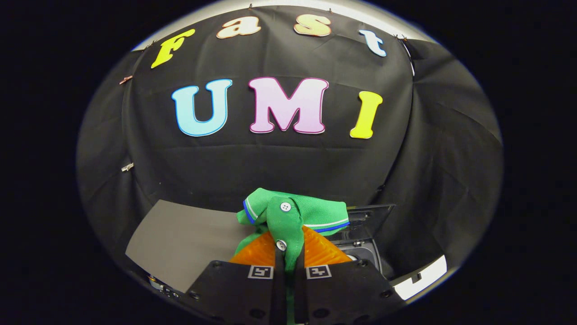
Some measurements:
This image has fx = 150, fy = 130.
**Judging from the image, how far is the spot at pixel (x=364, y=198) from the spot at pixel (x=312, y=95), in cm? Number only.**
87.2

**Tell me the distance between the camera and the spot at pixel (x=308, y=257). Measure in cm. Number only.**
8.2

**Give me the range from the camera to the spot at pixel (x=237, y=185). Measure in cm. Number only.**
81.7

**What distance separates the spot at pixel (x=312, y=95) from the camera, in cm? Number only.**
59.7

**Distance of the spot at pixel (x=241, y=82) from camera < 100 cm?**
Yep.

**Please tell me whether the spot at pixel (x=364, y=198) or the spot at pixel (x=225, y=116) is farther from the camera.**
spot at pixel (x=364, y=198)

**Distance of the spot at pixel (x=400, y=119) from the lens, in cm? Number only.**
67.0

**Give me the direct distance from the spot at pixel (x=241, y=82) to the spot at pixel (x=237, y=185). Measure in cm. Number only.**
62.9

